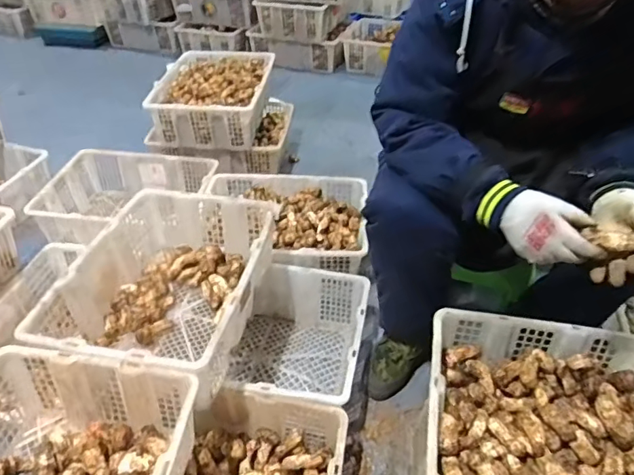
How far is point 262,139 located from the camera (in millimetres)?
1832

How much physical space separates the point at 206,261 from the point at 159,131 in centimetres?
74.5

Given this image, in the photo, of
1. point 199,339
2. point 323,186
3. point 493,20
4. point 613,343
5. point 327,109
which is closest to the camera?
point 493,20

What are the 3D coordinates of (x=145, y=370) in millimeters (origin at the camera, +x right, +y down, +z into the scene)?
(-277, 216, 818)

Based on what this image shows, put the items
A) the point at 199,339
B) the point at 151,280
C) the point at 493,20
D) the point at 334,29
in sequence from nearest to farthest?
the point at 493,20 → the point at 199,339 → the point at 151,280 → the point at 334,29

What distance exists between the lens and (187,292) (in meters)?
1.16

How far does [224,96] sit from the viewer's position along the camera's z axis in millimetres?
1701

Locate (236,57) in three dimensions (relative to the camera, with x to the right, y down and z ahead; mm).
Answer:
(-313, -700, 1957)

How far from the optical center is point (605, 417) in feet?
2.65

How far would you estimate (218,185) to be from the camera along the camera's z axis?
161.3cm

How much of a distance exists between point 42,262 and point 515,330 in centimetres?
117.0

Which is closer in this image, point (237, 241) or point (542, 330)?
point (542, 330)

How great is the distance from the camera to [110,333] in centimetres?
105.1

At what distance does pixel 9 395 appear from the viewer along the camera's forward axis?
0.88 m

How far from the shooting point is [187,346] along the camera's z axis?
1045mm

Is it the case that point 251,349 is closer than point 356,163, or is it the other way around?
point 251,349

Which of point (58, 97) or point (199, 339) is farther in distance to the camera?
point (58, 97)

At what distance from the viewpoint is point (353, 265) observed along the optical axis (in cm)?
132.4

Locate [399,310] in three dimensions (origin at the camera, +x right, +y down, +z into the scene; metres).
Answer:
(0.176, 0.155, 1.091)

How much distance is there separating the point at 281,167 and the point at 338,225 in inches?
21.75

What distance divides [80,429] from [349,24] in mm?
2419

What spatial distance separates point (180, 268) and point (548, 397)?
803 mm

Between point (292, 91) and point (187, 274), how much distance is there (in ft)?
4.97
